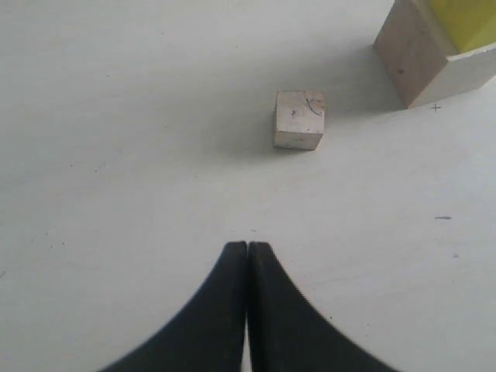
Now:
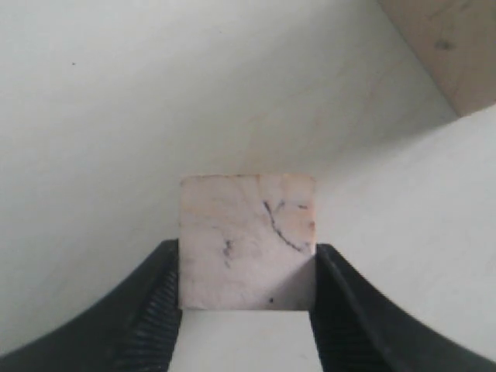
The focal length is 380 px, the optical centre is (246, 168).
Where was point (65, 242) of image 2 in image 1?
[213, 119]
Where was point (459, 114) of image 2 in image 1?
[405, 106]
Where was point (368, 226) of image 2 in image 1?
[354, 144]
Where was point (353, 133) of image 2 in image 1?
[355, 103]
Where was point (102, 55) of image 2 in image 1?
[249, 47]
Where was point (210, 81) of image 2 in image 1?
[295, 68]
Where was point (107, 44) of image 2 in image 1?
[252, 43]
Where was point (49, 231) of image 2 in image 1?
[207, 112]
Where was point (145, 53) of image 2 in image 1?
[268, 50]
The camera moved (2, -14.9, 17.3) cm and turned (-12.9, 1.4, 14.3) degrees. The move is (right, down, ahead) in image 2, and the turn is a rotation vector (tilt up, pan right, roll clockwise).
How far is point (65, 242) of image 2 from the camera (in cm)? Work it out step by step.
In image 1: (213, 119)
Lens distortion: small
Without the rotation = (213, 119) rotated by (12.9, -1.4, -14.3) degrees = (179, 40)
Parallax in y = 40 - 242 = -202 px
Pixels from centre = 40 - 168 = -128 px
Depth = (focal length * move down - pixels from centre * move ahead) / parallax = (380 * (-14.9) - (-128) * 17.3) / (-202) = (-5662 - (-2214.4)) / (-202) = -3447.6 / (-202) = 17.1 cm
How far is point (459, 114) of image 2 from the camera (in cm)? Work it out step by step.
In image 1: (405, 106)
Lens distortion: small
Without the rotation = (405, 106) rotated by (12.9, -1.4, -14.3) degrees = (373, -25)
Parallax in y = -25 - 114 = -139 px
Pixels from centre = -25 - 168 = -193 px
Depth = (focal length * move down - pixels from centre * move ahead) / parallax = (380 * (-14.9) - (-193) * 17.3) / (-139) = (-5662 - (-3338.9)) / (-139) = -2323.1 / (-139) = 16.7 cm
